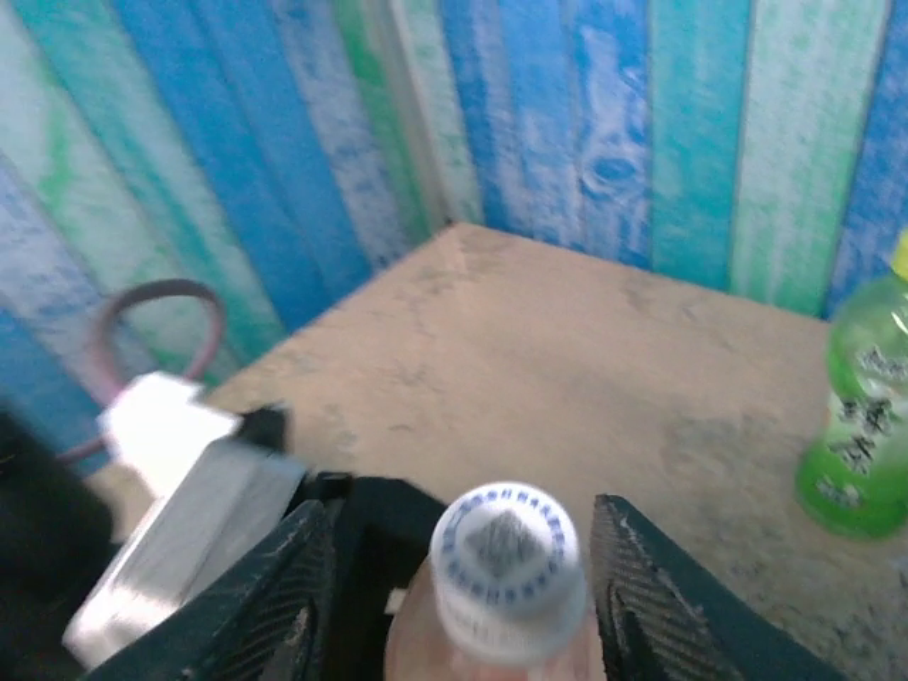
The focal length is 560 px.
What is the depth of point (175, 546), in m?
0.10
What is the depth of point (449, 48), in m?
0.72
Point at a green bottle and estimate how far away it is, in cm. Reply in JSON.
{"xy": [853, 474], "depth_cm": 33.7}
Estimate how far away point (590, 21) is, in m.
0.55
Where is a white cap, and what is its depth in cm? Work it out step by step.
Location: (505, 561)
Opposite edges: (436, 589), (581, 561)
Apparent span = √((581 - 436)² + (589 - 561)²) = 148 px
Actual span ≈ 2.6 cm
Depth = focal length · actual span / apparent span = 560 · 2.6 / 148 = 9.8 cm
